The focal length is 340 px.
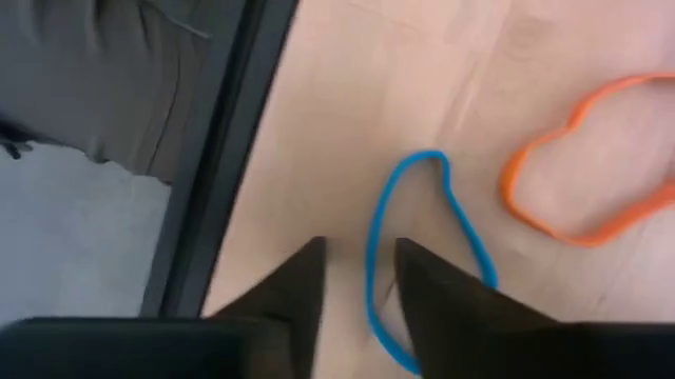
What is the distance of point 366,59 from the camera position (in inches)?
3.90

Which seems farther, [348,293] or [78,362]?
[348,293]

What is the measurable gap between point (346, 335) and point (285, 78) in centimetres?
8.7

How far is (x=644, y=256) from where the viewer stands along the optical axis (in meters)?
0.11

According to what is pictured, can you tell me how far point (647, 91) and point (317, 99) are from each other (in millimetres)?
97

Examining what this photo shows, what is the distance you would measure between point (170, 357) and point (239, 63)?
86 mm

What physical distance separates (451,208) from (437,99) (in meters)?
0.03

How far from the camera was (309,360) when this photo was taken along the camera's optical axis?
77 millimetres

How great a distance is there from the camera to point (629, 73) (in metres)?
0.10

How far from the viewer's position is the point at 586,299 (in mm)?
114

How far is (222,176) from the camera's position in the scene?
107 millimetres

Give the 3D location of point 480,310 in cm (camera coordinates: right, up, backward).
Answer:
(2.7, -2.2, -6.2)

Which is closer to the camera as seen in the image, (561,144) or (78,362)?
(78,362)

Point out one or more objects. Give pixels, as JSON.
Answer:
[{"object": "thin blue band", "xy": [375, 242]}, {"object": "orange band", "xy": [575, 180]}]

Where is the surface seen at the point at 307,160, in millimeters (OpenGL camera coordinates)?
(-9, 9, -106)

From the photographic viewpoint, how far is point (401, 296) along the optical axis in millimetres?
98

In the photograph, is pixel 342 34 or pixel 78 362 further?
pixel 342 34

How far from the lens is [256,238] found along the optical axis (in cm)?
11.1
